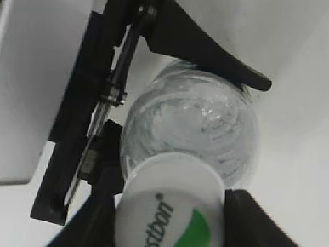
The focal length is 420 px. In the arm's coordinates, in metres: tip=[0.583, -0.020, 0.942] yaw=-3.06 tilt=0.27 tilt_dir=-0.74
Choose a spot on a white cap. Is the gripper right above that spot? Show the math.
White cap: pixel (170, 230)
Spot straight below the gripper: (171, 221)
Offset right in the image ≈ 0.001 m
Offset up in the image ≈ 0.000 m
Image right, in the arm's axes = (cos(yaw), sin(yaw)) = (cos(-3.06), sin(-3.06)) = (-0.997, -0.082)
Image up, in the arm's axes = (-sin(yaw), cos(yaw)) = (0.082, -0.997)
Move = offset right × image right + offset up × image up = 0.001 × (-0.997, -0.082) + 0.000 × (0.082, -0.997) = (-0.001, 0.000) m
Target = tip + move = (0.583, -0.020) + (-0.001, 0.000) = (0.582, -0.020) m
Length of the move = √((-0.001)² + 0.000²) = 0.001 m
Lined up (within 0.02 m)? 0.001 < 0.02, so yes
